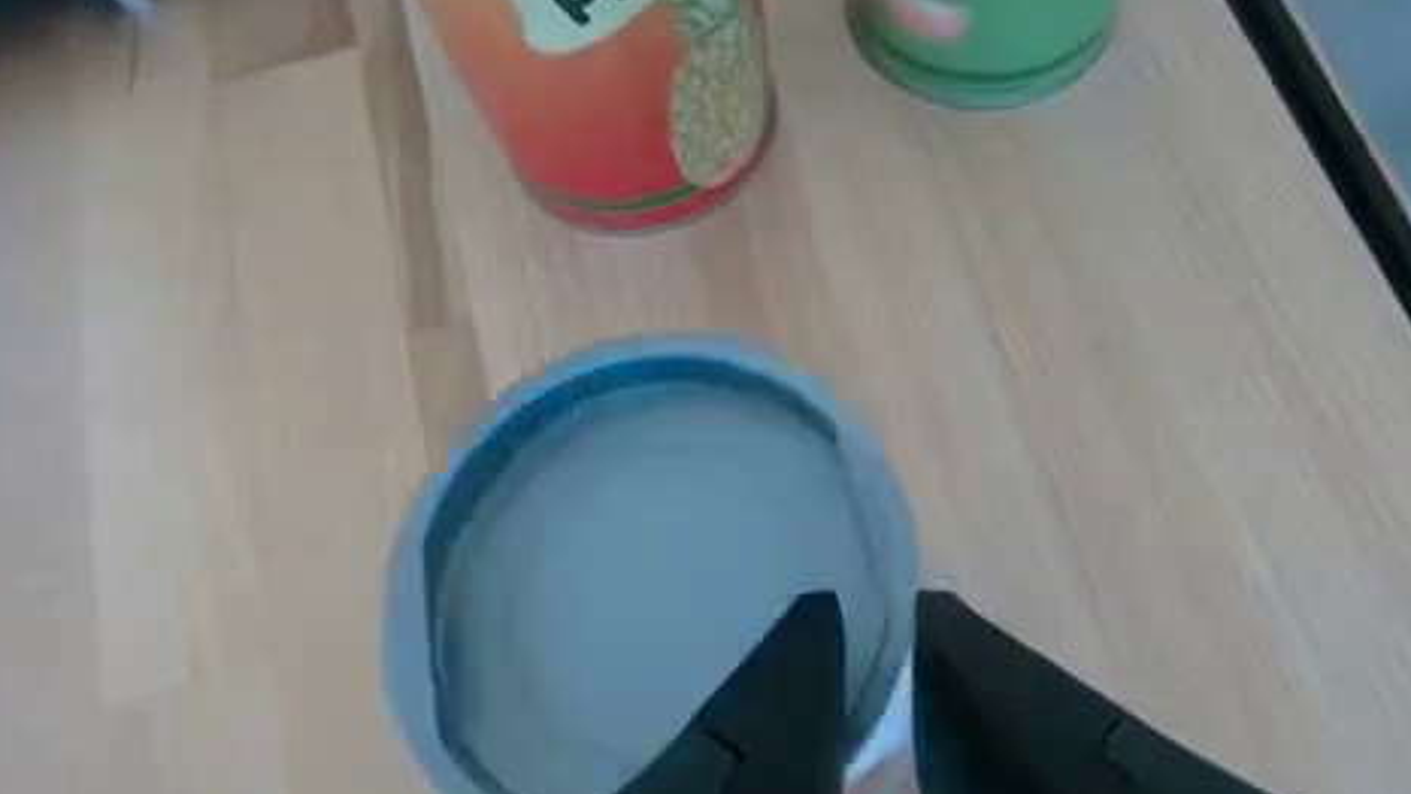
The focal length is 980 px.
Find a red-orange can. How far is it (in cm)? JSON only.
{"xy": [588, 62], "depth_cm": 18.6}
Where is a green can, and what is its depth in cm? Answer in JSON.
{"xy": [997, 1], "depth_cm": 21.1}
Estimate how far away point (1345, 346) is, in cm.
20.4
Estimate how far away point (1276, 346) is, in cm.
20.5
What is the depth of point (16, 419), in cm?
28.0
